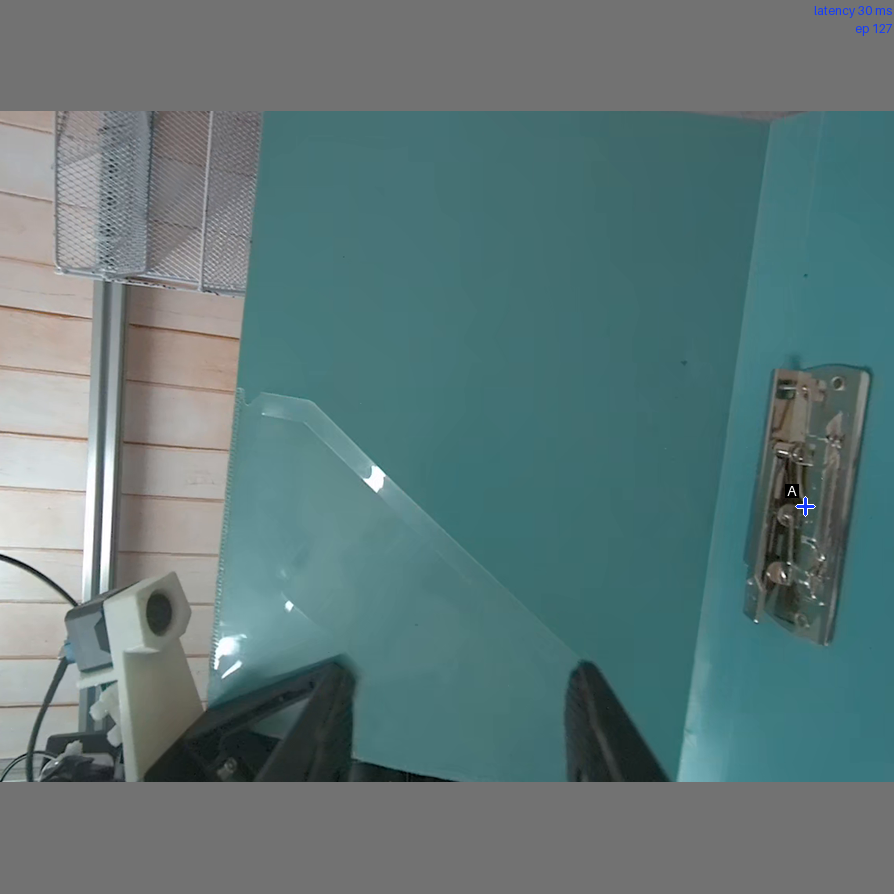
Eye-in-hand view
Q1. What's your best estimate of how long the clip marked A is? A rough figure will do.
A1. 100 mm

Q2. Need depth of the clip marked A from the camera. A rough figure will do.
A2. 207 mm

